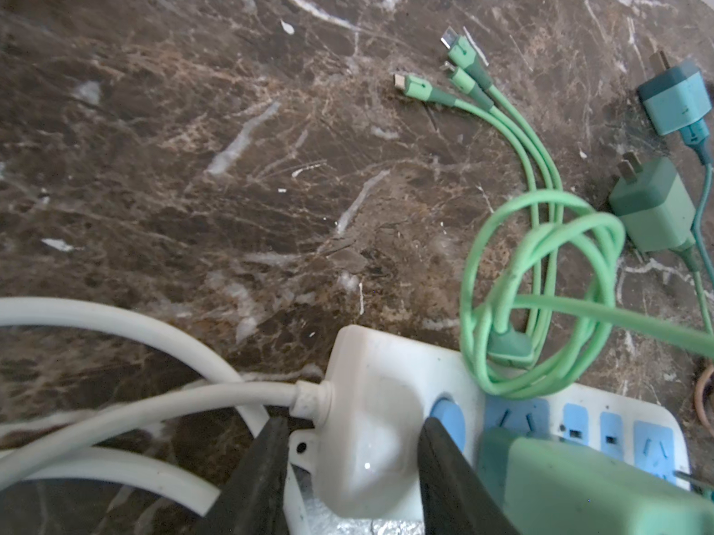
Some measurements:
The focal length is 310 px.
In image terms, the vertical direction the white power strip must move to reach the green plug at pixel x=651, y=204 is up.
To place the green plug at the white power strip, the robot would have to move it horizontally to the left in the image.
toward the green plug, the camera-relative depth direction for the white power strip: farther
